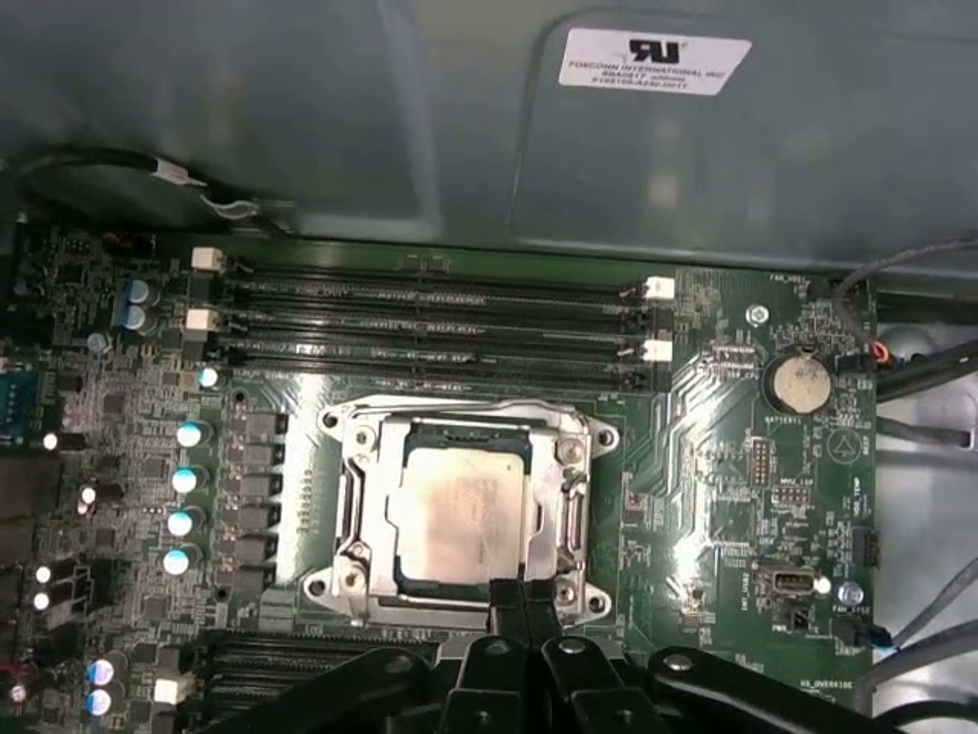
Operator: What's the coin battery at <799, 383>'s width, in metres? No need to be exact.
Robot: The coin battery at <799, 383> is approximately 0.02 metres in width.
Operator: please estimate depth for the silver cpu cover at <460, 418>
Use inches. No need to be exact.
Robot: Seen from the camera, the silver cpu cover at <460, 418> lies at a depth of 8 inches.
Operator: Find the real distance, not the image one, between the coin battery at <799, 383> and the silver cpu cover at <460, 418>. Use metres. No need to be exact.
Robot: In the real scene, the coin battery at <799, 383> and the silver cpu cover at <460, 418> are separated by 0.12 metres, point to point.
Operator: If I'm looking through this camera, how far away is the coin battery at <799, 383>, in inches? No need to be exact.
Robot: The estimated depth of the coin battery at <799, 383> from the camera is 8 inches.
